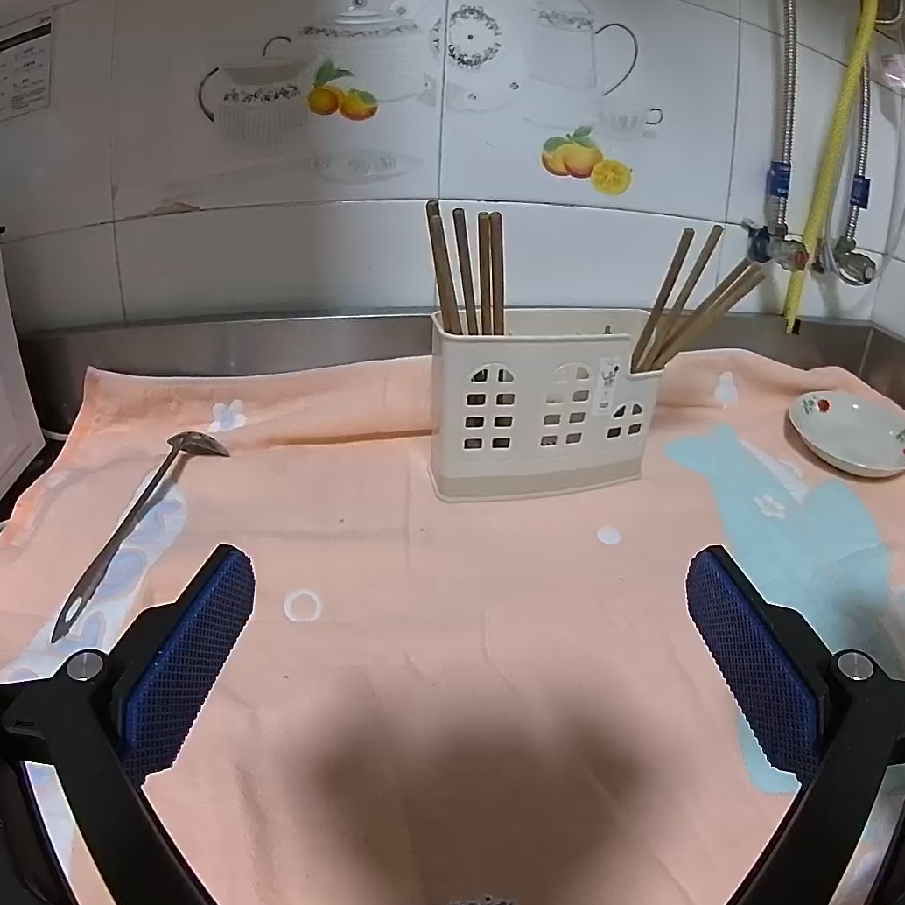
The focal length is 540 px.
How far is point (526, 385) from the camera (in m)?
0.400
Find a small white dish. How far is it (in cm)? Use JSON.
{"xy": [860, 435], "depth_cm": 53.3}
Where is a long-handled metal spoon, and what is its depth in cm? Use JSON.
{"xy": [185, 443], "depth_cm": 42.4}
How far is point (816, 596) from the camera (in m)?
0.328
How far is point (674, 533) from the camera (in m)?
0.407
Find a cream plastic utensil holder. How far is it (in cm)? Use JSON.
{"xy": [540, 407], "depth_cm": 41.1}
